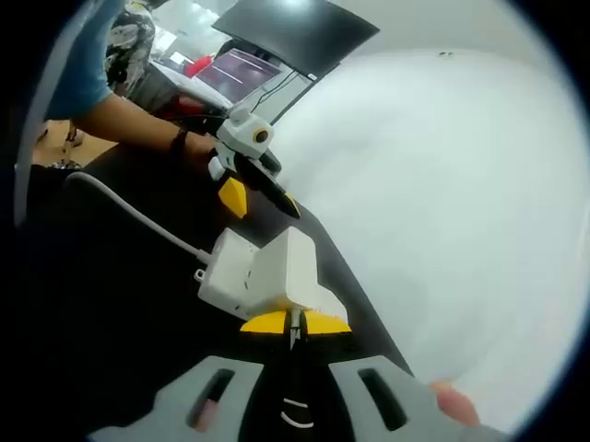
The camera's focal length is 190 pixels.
The range from the camera to the strip near (226, 272) is 16.3 cm.
The z-distance from the camera to the plug near (286, 272) is 12.5 cm.
Of the pair pixel (289, 142) and pixel (362, 234), the one farther out is pixel (289, 142).
The picture puts pixel (294, 172) at a depth of 127.0 cm.
